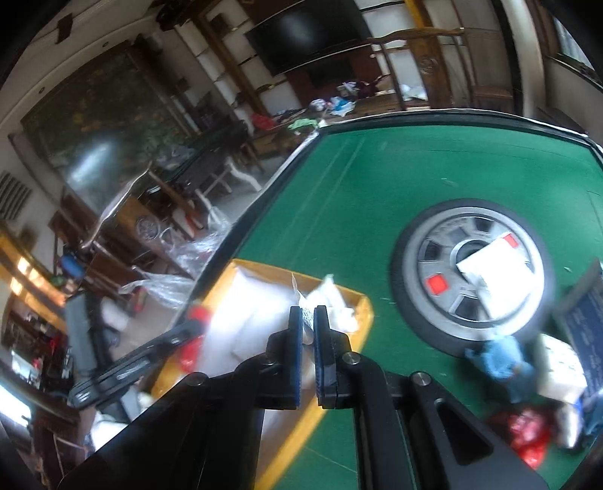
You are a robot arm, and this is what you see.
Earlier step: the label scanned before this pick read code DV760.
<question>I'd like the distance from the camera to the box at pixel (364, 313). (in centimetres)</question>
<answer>Maybe 21 cm.</answer>
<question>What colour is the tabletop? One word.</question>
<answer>Green</answer>
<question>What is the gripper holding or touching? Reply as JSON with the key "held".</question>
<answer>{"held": "a crumpled white item, like tissue or thin plastic"}</answer>
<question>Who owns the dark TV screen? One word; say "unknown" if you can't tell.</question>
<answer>Unknown</answer>
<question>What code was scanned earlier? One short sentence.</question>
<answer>The scanned code was DV760.</answer>
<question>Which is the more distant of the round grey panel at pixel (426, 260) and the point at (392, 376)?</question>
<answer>The round grey panel at pixel (426, 260).</answer>
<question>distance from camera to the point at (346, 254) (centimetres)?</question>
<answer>30 cm from the camera.</answer>
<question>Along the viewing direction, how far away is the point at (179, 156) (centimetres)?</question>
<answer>149 cm or so.</answer>
